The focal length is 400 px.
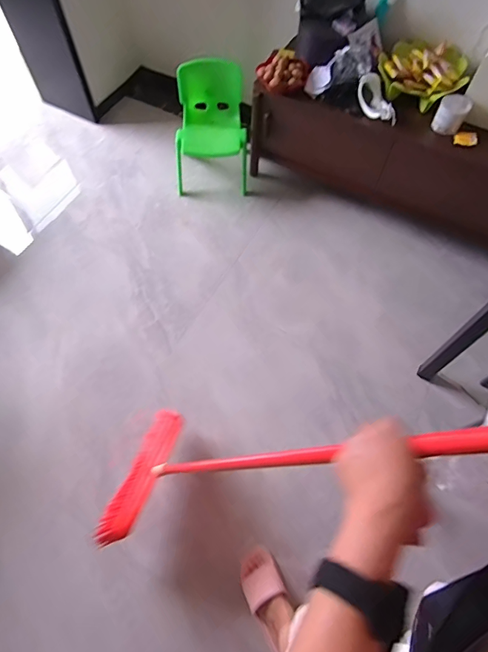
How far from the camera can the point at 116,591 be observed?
119.2 cm

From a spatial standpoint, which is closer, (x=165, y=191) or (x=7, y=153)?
(x=165, y=191)

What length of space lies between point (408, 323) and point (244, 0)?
4.719ft

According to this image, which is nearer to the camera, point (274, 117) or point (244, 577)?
point (244, 577)

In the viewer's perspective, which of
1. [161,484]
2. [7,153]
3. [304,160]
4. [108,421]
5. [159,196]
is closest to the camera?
[161,484]

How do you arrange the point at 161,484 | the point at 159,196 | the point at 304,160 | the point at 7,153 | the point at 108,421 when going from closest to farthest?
the point at 161,484
the point at 108,421
the point at 304,160
the point at 159,196
the point at 7,153

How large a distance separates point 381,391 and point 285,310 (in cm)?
42.0

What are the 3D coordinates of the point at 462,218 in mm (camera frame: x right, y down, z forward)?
(730, -361, 1362)

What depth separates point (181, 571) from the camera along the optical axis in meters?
1.176

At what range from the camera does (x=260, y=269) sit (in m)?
1.527

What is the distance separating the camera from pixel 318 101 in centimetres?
132.3

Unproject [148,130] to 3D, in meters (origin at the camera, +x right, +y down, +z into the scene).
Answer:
(-0.443, -0.903, 1.830)

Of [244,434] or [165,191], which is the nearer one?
[244,434]

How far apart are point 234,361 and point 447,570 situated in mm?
800

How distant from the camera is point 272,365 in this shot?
4.430 ft

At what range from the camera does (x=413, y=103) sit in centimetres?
128.5

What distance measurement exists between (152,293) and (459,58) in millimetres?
1244

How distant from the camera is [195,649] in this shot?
1117 millimetres

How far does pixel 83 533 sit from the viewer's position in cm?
124.4

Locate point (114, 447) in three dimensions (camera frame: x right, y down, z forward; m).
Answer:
(-0.430, 0.400, 1.331)

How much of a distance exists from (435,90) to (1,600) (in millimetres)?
2051

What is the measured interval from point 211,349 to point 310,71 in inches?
38.43

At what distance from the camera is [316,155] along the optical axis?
1.498 m
